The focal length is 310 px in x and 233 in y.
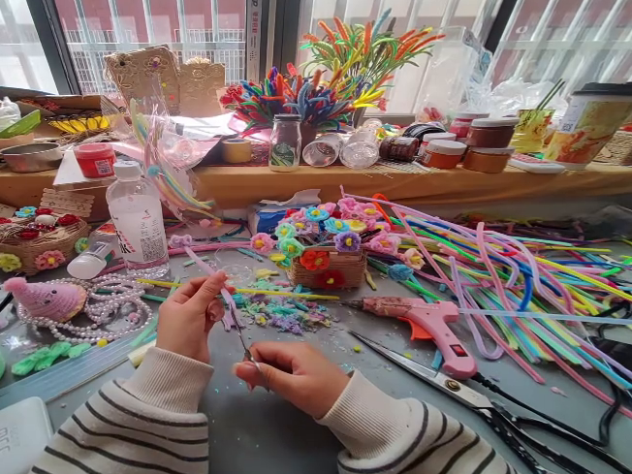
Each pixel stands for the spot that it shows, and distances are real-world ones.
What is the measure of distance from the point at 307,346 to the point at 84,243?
1.242ft

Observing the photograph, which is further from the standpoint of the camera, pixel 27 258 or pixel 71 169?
pixel 71 169

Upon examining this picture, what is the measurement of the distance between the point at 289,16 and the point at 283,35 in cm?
6.2

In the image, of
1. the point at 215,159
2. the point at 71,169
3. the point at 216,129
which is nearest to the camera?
the point at 71,169

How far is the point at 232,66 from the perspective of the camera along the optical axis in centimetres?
92.0

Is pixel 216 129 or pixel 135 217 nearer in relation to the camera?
pixel 135 217

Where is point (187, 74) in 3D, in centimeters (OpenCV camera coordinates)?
(-41.3, -71.1, 87.1)

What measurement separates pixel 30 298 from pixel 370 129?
0.814 m

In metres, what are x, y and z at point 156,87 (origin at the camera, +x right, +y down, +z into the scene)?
(-0.519, -0.660, 0.862)

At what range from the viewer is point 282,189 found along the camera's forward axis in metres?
0.541

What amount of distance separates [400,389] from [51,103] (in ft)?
3.576

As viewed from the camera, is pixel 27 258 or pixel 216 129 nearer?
pixel 27 258

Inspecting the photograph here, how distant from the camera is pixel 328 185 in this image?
1.867 feet

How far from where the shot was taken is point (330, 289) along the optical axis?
0.448 metres

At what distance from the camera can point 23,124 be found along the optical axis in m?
0.465

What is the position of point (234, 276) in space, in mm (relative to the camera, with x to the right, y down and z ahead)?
(-122, 79, 454)

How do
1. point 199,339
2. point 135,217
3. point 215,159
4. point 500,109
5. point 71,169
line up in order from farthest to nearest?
point 500,109 → point 215,159 → point 71,169 → point 135,217 → point 199,339

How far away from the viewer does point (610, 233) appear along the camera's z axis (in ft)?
2.528

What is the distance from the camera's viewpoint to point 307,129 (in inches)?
24.42

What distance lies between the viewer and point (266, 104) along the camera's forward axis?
0.555 m

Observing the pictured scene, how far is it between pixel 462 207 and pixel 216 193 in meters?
0.514

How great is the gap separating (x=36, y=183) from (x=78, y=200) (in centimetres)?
11.6

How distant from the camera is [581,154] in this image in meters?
0.659
